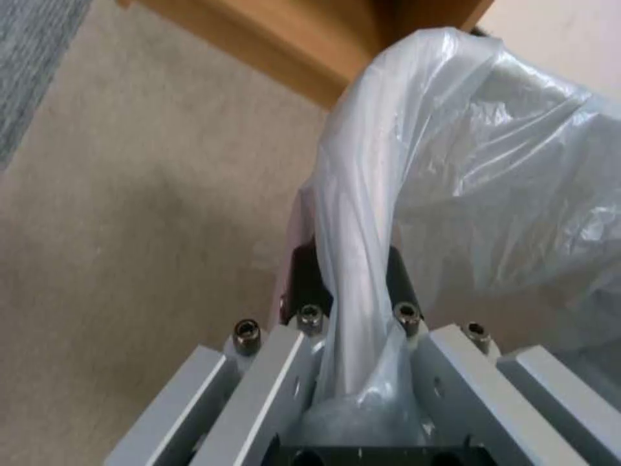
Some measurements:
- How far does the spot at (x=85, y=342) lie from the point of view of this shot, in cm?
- ~27.2cm
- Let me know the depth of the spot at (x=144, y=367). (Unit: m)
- ~0.283m
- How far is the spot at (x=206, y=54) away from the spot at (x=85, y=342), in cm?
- ~29.3cm
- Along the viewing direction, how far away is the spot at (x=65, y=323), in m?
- ~0.270m
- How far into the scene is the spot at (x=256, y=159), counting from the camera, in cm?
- ~40.2cm
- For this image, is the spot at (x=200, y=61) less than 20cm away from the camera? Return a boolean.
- false
